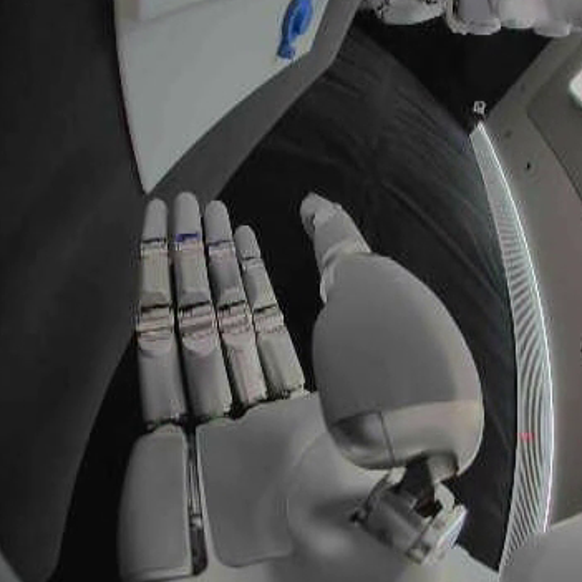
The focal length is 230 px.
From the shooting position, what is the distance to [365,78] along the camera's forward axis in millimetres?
1351

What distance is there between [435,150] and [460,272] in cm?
90.8

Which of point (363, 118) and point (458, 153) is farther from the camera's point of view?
point (458, 153)

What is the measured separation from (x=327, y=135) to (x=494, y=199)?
73.58 inches

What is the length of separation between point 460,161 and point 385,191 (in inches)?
52.08

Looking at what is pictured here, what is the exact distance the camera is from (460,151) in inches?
63.76

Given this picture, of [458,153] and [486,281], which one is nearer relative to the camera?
[486,281]

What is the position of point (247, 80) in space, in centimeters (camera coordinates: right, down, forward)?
(-5.4, -19.2, 20.8)

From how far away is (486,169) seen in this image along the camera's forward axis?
1691 millimetres

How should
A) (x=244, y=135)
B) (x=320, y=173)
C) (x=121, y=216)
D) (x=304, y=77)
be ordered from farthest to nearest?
(x=320, y=173), (x=304, y=77), (x=244, y=135), (x=121, y=216)

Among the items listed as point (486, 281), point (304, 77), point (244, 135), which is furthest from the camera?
point (486, 281)

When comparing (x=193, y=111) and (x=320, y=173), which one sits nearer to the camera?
(x=193, y=111)

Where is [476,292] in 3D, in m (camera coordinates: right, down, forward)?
(1.076, 0.030, 1.019)

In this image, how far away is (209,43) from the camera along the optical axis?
12.1 centimetres

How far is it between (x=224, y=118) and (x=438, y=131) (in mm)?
2175

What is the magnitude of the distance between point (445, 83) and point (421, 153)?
1730 millimetres

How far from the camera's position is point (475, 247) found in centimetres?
115.6

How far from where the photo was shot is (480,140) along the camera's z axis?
187.8 centimetres

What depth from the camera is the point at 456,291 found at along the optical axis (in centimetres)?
95.8

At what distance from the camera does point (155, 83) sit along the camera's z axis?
102mm

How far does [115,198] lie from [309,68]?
0.492 metres

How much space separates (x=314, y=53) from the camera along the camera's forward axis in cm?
38.3

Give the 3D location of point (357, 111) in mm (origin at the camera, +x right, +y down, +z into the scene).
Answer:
(392, -866, 1129)
